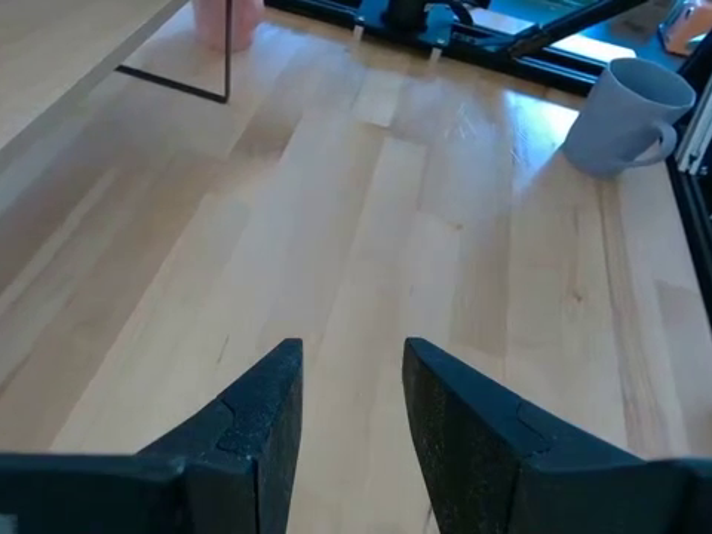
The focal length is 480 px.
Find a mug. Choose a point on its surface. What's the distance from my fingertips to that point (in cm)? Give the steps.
Where the fingertips would meet: pixel (351, 355), depth ≈ 11.0 cm
Mug: pixel (640, 98), depth ≈ 45.8 cm
Ahead = object depth - fingertip depth = 45.8 - 11.0 = 34.8 cm
Right of the fingertips ≈ 31.1 cm
Down from the fingertips ≈ -18.6 cm
Distance = √(ahead² + right² + down²) = √(34.8² + 31.1² + (-18.6)²) = 50.2 cm
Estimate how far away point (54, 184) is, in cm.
42.0
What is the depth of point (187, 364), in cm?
34.2
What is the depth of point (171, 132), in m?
0.48
